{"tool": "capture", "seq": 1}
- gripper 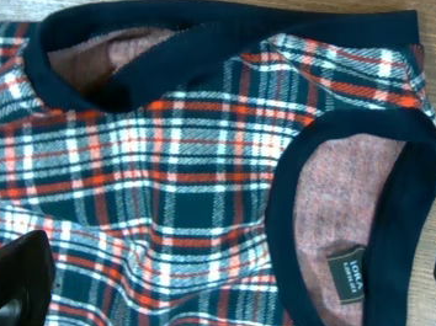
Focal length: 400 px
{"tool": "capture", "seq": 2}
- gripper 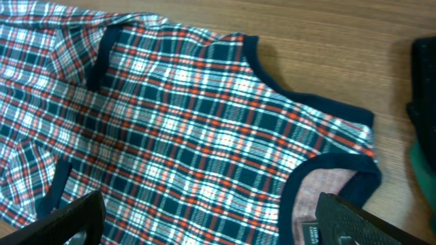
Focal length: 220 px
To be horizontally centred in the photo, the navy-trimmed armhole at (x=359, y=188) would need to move left.
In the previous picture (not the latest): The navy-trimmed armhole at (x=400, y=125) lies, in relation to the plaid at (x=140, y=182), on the right side of it in the image.
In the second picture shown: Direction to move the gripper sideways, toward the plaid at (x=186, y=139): left.
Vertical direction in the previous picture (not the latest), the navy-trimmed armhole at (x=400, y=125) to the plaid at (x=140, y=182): down.
